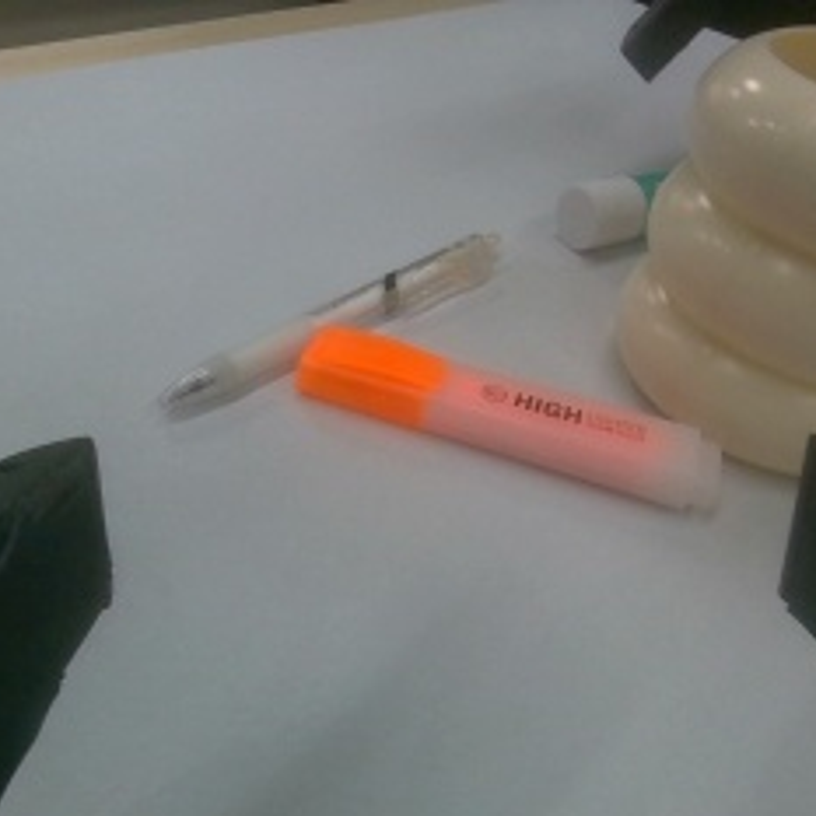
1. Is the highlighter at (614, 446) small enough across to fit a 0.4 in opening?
Nope
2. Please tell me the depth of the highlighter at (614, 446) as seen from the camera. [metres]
0.206 m
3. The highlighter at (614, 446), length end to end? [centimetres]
11.9 cm
